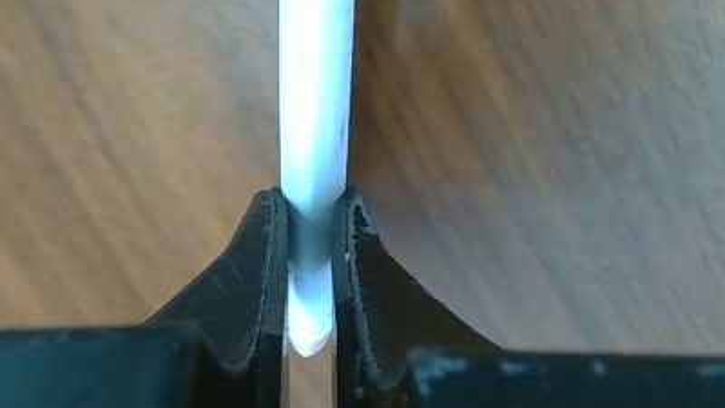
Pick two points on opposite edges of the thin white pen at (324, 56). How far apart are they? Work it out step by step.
Actual span ≈ 1.2 cm
Endpoints: (280, 56), (350, 56)
Span in the image = 350 − 280 = 70 px
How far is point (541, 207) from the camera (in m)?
0.151
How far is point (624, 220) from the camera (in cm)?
14.7
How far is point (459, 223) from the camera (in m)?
0.158
